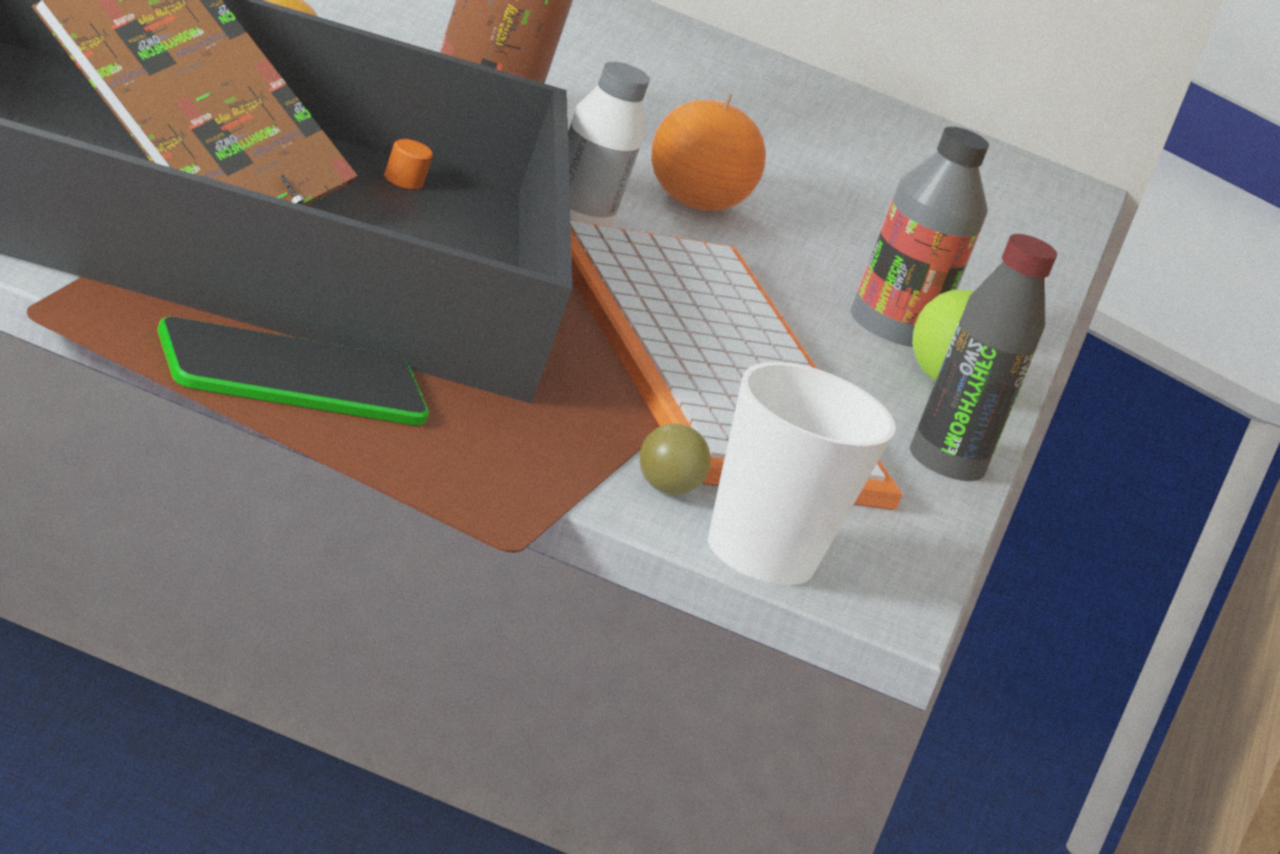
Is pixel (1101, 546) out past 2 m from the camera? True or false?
True.
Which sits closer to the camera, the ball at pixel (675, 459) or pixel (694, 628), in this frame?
The ball at pixel (675, 459) is the nearer one.
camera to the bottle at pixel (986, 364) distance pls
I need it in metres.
About 2.42 m.
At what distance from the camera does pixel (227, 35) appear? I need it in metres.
That's 2.48 m.
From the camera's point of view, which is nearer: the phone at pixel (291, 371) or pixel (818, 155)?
The nearer one is the phone at pixel (291, 371).
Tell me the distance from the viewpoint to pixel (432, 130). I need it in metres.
2.59 m, roughly.
